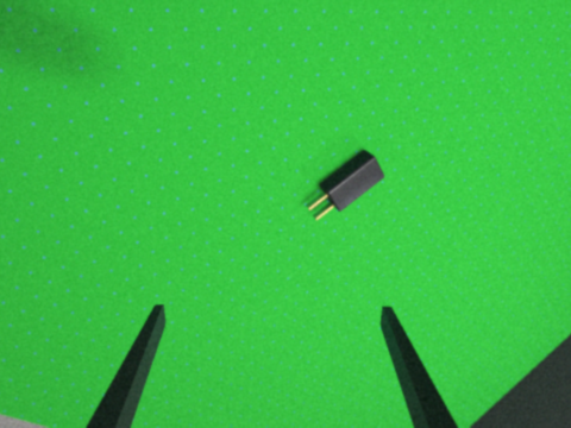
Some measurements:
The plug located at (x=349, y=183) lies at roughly 14 in from the camera.
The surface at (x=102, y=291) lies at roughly 13 in from the camera.
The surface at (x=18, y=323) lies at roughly 13 in from the camera.
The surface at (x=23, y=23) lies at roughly 10 in from the camera.
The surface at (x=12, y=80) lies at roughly 10 in from the camera.
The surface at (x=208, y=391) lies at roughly 17 in from the camera.
